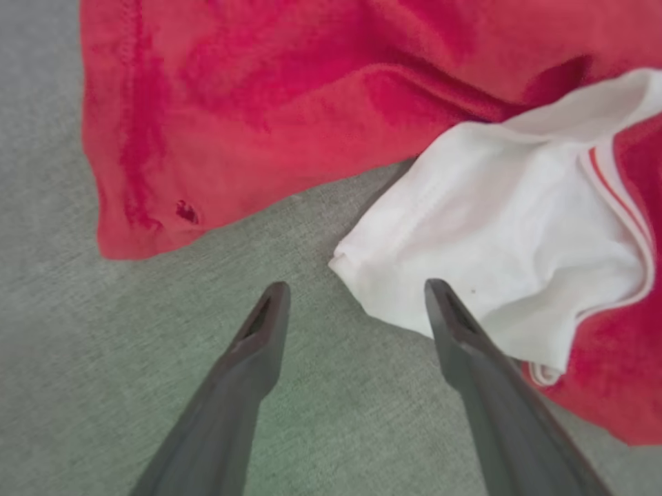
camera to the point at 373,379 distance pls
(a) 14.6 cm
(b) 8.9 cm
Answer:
a
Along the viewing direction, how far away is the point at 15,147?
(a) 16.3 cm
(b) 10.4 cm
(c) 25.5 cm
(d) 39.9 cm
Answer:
a
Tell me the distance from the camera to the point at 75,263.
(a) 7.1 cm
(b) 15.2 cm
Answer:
b
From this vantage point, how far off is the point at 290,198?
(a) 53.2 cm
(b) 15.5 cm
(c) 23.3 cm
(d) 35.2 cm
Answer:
b
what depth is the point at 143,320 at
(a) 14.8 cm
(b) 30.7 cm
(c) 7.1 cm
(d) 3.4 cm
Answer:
a
